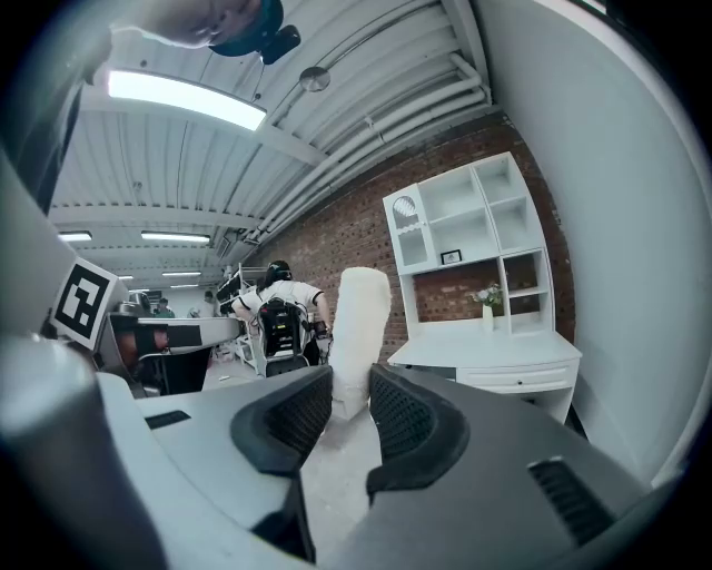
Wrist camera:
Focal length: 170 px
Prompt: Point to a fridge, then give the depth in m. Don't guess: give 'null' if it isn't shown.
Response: null

Prompt: What's the camera's distance to the desk at (491, 355)? Don't guess: give 'null' if it isn't shown.
Response: Its depth is about 0.67 m.

